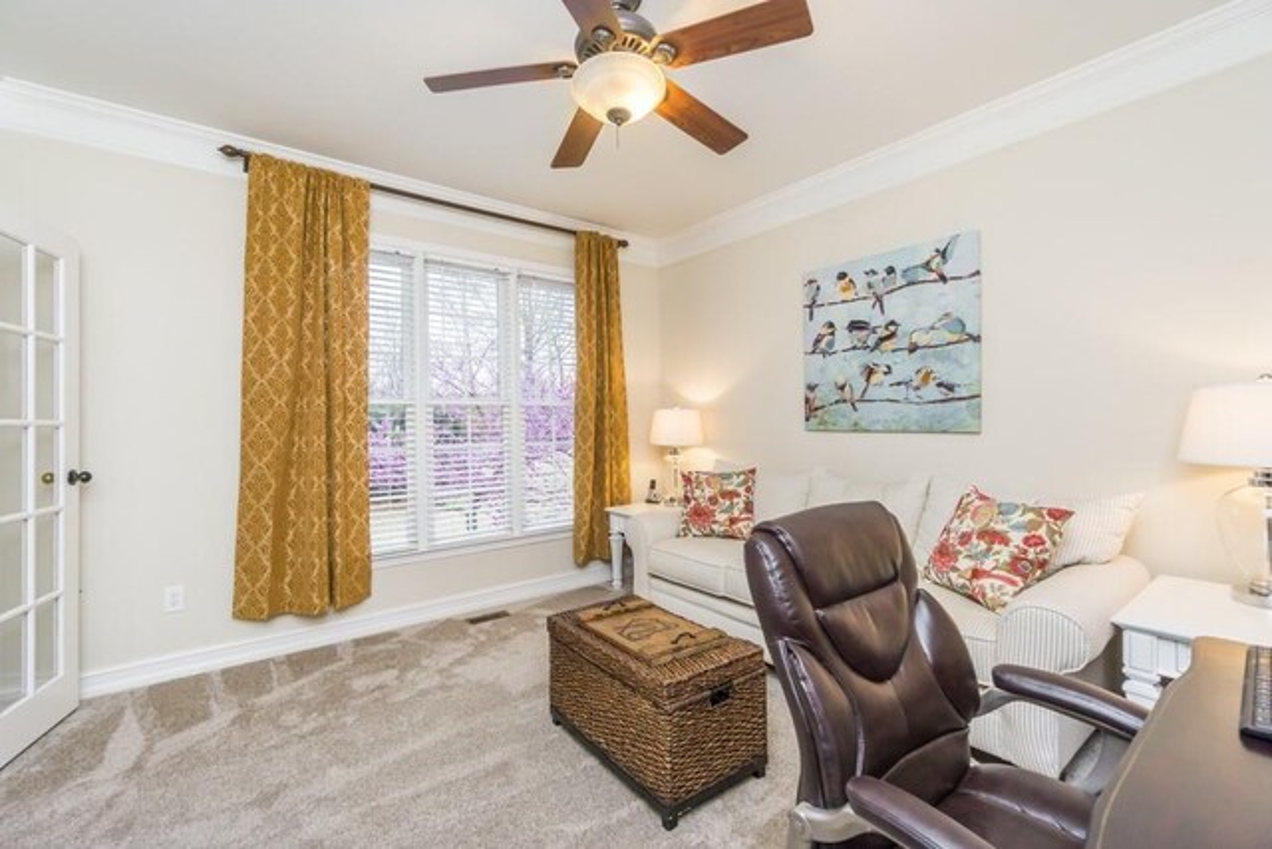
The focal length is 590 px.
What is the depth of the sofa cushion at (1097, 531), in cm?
227.7
